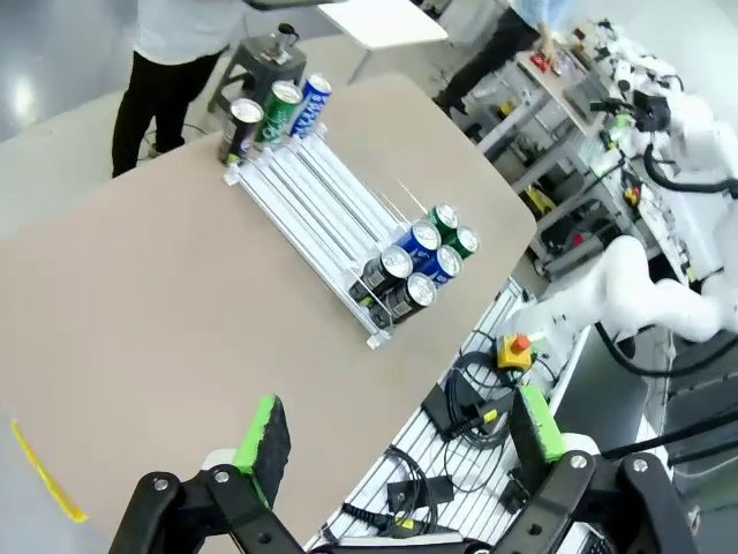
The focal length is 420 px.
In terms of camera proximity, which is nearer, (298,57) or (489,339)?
(489,339)

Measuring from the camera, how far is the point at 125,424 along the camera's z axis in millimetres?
444

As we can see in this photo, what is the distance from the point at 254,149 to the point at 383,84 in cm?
47.8

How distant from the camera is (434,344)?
742 millimetres

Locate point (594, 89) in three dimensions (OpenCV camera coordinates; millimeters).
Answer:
(1443, -1226, 2195)

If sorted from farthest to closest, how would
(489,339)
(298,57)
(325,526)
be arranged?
(298,57), (489,339), (325,526)

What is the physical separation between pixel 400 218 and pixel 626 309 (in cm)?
52.9

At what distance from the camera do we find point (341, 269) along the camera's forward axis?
2.292 feet

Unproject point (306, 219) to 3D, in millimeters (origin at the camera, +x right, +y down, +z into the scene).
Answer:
(-106, -106, 705)

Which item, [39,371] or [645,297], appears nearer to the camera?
[39,371]

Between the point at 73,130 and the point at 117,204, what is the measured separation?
1381 mm

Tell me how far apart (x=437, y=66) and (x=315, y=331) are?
325.2cm

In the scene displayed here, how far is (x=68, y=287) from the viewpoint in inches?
18.42

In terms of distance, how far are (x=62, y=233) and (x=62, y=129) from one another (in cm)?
141.5

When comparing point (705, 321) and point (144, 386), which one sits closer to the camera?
point (144, 386)

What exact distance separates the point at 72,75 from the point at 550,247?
296.8cm

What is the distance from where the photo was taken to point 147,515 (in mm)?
87

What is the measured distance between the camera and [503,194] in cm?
107.6

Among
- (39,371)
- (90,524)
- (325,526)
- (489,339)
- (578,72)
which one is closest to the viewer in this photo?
(90,524)

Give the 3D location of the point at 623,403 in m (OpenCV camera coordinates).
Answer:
(0.798, 0.380, 1.100)

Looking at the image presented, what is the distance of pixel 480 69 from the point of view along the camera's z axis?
249.2 cm

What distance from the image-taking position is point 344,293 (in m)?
0.680

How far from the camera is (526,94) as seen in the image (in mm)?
2080
